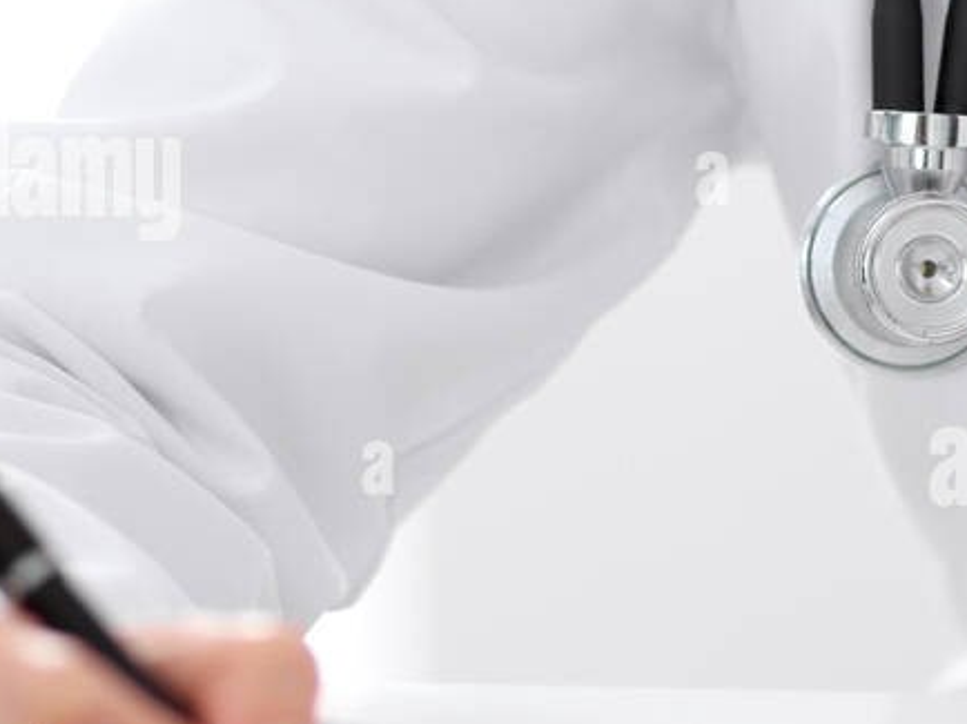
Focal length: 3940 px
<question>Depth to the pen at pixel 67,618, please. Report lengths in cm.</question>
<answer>62.2 centimetres.</answer>
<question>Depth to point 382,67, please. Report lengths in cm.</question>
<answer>93.8 centimetres.</answer>
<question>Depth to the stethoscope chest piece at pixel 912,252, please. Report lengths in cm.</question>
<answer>90.0 centimetres.</answer>
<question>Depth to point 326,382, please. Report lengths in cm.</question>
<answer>93.1 centimetres.</answer>
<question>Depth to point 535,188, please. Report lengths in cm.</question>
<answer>99.5 centimetres.</answer>
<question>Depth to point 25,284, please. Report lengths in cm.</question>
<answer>86.3 centimetres.</answer>
